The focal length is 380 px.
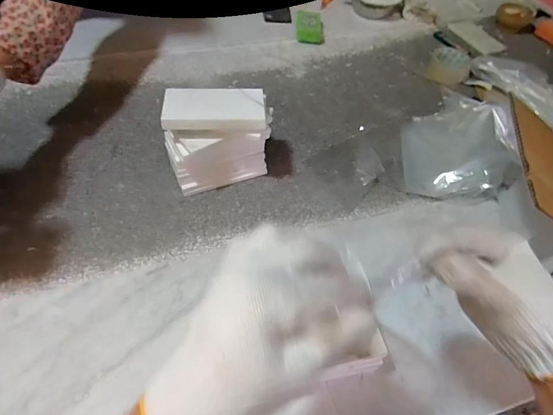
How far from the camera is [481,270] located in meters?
0.254

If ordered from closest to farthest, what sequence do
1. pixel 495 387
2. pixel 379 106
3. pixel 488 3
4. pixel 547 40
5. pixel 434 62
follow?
pixel 495 387
pixel 379 106
pixel 434 62
pixel 547 40
pixel 488 3

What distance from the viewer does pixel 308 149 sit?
73.1 centimetres

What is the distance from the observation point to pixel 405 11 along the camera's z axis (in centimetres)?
109.2

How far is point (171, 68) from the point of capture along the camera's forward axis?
2.883 ft

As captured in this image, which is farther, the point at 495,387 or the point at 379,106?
the point at 379,106

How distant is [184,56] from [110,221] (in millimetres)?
495

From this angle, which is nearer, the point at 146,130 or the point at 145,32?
the point at 146,130

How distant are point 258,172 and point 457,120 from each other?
1.363ft

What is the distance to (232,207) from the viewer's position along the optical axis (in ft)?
2.062

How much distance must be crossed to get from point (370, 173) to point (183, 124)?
32.6 centimetres

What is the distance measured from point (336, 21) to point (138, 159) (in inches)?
27.90

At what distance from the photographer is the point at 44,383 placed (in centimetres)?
43.6

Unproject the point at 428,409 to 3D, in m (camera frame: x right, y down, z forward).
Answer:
(0.181, 0.239, 0.447)

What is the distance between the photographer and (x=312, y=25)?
97.9 centimetres

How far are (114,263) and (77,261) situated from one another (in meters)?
0.053

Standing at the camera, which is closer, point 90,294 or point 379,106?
point 90,294

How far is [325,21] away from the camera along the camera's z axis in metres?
1.060

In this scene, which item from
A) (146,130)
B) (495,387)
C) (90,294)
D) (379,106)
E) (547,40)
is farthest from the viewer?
(547,40)

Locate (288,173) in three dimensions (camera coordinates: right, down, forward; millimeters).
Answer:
(22, -61, 681)

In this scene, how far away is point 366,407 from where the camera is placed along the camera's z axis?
44.5 centimetres

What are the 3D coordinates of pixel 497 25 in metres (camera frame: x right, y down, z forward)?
(0.673, -0.553, 1.134)

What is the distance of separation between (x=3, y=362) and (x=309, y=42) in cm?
90.7
